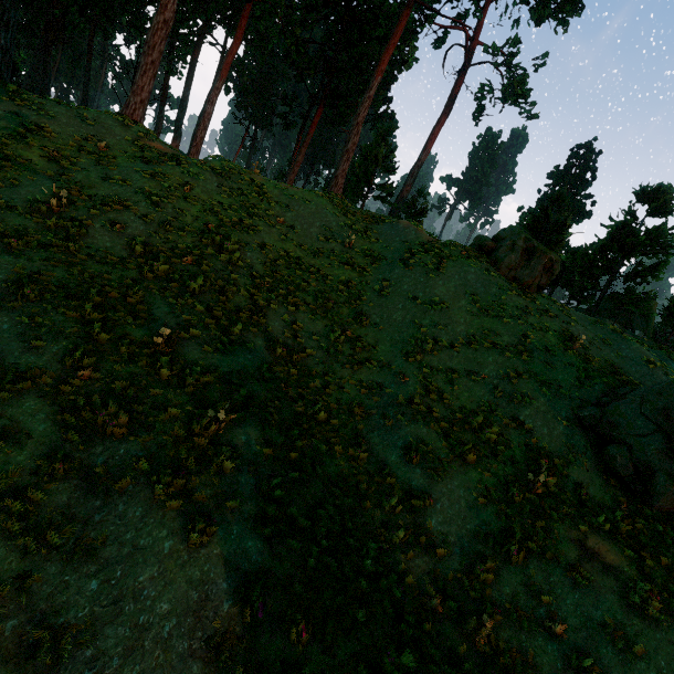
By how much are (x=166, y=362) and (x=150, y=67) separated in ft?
53.1

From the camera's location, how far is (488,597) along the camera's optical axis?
7906mm

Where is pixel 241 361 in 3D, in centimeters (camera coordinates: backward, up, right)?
(-1023, -73, -277)

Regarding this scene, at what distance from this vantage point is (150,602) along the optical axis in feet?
17.6

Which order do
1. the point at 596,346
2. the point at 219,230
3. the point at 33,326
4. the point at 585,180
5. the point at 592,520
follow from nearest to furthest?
1. the point at 33,326
2. the point at 592,520
3. the point at 219,230
4. the point at 596,346
5. the point at 585,180

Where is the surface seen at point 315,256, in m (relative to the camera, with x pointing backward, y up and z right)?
(-16.25, 3.67, -0.99)

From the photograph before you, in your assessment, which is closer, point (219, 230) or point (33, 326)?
point (33, 326)

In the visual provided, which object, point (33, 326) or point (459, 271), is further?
point (459, 271)

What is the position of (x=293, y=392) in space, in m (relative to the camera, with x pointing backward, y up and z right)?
(-10.72, -1.70, -1.33)

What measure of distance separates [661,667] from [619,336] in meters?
13.9

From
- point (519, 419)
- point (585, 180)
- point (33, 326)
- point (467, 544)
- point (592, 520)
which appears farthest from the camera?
point (585, 180)

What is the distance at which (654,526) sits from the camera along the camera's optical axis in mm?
9676

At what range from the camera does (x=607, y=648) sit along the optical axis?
7.39 m

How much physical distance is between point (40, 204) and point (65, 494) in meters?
9.77

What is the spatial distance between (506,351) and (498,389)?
1.87 meters

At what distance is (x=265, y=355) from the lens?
11.3 m

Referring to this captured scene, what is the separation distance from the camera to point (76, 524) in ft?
18.9

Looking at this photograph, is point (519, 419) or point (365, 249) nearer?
point (519, 419)

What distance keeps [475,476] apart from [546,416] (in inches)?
153

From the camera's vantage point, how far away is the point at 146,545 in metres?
5.78

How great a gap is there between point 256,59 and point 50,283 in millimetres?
74288

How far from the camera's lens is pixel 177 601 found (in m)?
5.45

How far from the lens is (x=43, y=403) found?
22.5ft
